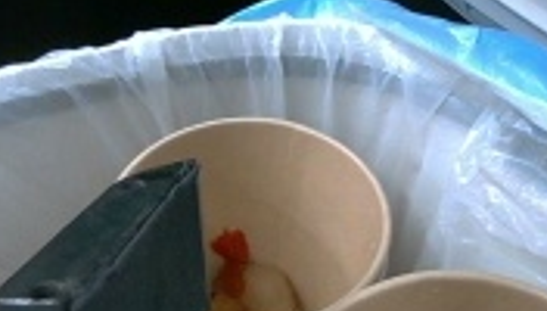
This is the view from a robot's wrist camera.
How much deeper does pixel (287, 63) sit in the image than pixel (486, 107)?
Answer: 3.3 cm.
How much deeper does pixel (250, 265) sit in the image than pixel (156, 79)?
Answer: 3.4 cm.
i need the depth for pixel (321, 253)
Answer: 22.2 cm.
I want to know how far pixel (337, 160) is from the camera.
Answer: 20.1 cm.
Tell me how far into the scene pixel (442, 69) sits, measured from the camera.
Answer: 19.2 cm.
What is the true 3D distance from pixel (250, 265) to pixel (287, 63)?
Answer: 7.1 cm.
